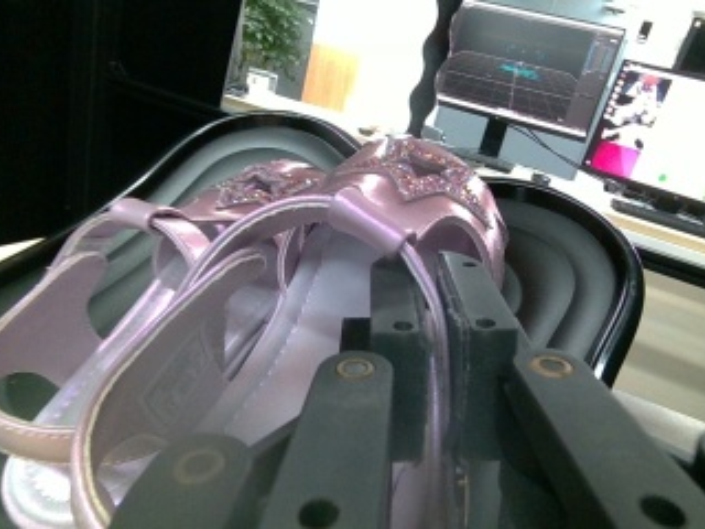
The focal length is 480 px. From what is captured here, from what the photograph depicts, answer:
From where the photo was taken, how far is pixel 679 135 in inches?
53.86

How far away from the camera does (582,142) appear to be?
1517 millimetres

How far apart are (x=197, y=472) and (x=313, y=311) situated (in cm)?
8.6

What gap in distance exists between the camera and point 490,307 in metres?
0.084

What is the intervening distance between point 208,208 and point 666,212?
1648 millimetres

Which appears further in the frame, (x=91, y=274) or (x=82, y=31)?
(x=82, y=31)

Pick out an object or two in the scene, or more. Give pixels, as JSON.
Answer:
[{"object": "lilac sandal", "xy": [278, 274]}]

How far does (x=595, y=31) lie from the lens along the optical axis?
1418 millimetres

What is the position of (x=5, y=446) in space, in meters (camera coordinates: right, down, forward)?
(-0.074, 0.039, 0.107)

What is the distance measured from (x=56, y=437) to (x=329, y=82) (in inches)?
161.18

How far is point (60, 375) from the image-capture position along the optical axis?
0.580 ft

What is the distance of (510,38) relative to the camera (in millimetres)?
1529

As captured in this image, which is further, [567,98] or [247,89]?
[247,89]

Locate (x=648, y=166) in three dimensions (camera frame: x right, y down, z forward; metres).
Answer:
(0.922, -0.305, 1.427)

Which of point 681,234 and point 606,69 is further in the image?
point 606,69

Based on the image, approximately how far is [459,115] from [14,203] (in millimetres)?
1507

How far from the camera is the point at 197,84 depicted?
138.2 centimetres

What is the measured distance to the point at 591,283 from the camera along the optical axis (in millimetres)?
235
